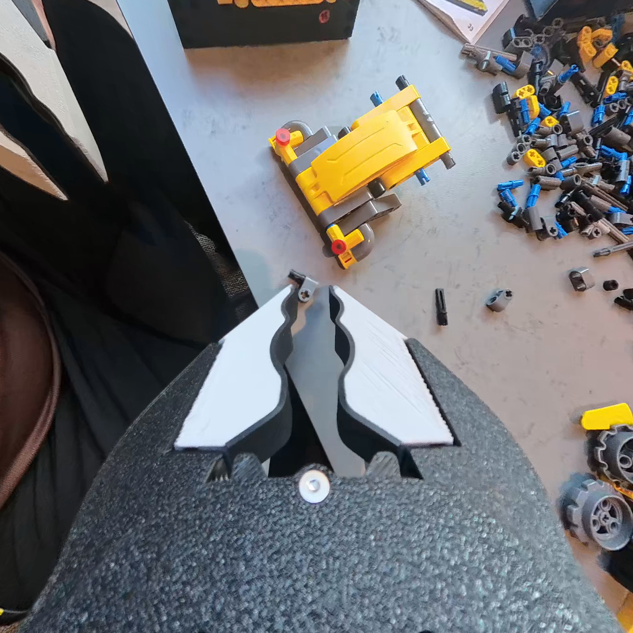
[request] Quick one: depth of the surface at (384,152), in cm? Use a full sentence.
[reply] From the viewpoint of this photo, the surface at (384,152) is 13.5 cm away.
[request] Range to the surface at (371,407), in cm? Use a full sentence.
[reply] The z-distance from the camera to the surface at (371,407) is 7.2 cm.
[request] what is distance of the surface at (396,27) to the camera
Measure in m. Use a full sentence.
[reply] From the lens, the surface at (396,27) is about 0.179 m away.
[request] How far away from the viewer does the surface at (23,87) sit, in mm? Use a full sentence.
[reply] The estimated depth of the surface at (23,87) from the camera is 140 mm.
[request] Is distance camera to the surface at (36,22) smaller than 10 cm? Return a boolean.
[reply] False
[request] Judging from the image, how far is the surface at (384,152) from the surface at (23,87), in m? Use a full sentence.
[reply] The straight-line distance between the surface at (384,152) and the surface at (23,87) is 0.193 m.
